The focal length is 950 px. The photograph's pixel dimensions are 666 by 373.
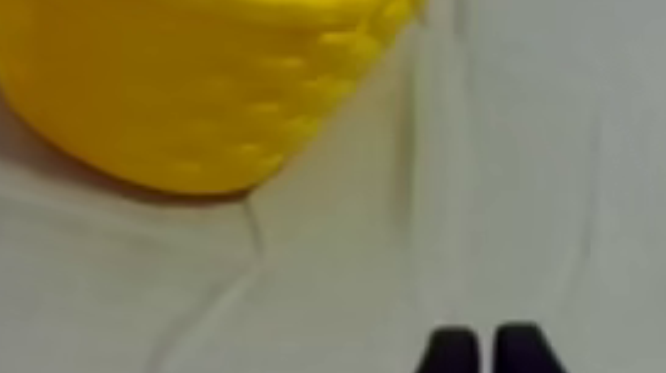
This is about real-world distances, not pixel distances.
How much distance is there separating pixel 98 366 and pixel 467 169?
7.95 inches

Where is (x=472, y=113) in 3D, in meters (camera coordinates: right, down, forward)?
(0.070, -0.037, 0.473)

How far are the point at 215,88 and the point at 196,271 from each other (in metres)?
0.075

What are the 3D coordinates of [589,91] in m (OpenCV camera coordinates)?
(0.142, -0.054, 0.513)

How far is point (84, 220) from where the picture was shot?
366 mm

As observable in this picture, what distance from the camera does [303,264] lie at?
0.377m

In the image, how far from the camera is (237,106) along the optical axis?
0.339 metres

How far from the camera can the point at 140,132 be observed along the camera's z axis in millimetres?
350

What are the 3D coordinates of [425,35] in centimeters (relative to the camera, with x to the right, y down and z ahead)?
(5.0, -8.3, 51.2)

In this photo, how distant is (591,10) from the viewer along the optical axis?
0.576 metres

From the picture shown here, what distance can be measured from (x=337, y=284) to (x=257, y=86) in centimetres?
8.9

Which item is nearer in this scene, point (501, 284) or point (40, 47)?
point (40, 47)

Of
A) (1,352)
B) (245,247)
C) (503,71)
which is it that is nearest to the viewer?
(1,352)

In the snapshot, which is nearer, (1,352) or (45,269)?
(1,352)

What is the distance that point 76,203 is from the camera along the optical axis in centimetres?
37.0

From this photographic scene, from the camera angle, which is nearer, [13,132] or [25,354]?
[25,354]

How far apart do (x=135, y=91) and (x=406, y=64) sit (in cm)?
19.1

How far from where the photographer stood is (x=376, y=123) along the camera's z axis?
0.451m

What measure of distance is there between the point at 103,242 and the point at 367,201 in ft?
0.383

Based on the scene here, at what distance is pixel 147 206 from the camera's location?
381 millimetres

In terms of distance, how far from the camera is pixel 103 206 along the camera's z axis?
374 millimetres

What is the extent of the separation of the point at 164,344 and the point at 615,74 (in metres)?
0.324

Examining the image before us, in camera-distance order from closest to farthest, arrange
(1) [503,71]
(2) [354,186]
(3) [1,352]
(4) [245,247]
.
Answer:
(3) [1,352] < (4) [245,247] < (2) [354,186] < (1) [503,71]
